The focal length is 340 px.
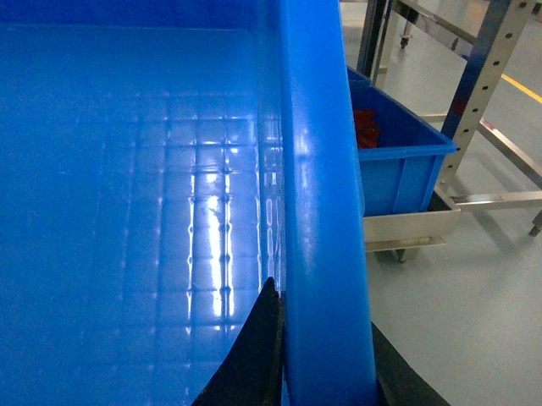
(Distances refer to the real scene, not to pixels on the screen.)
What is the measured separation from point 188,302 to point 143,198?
0.077 metres

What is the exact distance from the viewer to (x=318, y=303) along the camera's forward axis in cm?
6.8

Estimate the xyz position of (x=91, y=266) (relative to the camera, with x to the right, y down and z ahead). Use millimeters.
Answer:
(-120, 36, 214)

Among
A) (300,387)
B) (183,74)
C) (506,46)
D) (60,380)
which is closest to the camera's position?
(300,387)

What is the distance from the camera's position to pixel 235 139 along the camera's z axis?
0.809 ft

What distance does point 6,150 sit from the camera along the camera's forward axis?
0.231m

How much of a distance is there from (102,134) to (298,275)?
0.738 feet

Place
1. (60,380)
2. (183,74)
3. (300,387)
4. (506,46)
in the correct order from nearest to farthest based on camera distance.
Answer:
(300,387) < (60,380) < (183,74) < (506,46)

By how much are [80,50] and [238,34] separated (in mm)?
122

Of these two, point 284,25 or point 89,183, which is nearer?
point 284,25

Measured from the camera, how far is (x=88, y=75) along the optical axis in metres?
0.250

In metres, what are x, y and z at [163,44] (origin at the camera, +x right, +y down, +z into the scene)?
(-0.090, -0.130, 0.262)

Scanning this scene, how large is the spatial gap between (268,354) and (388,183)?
74.5cm

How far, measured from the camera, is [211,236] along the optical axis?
0.743 ft

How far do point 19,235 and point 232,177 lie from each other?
0.468 feet

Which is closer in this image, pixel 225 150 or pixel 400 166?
pixel 225 150

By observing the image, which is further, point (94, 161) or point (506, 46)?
point (506, 46)

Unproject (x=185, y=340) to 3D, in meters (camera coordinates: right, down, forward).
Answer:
(-0.056, 0.079, 0.205)

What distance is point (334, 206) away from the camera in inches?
2.85

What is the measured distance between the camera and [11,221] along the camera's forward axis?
0.218 metres

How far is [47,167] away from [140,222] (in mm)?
76

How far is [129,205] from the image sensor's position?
0.228 m

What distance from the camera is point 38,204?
223 mm
